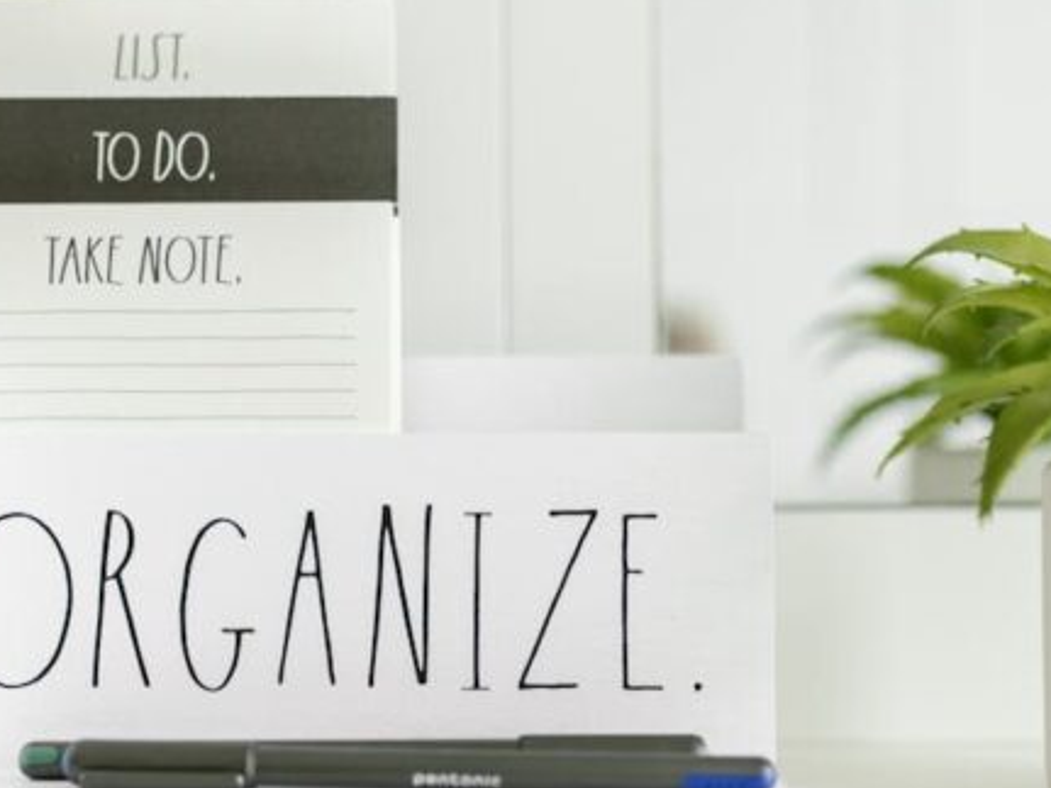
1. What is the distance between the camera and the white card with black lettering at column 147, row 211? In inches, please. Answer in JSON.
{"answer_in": 26.1}
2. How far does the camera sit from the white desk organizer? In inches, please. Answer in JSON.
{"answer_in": 25.5}
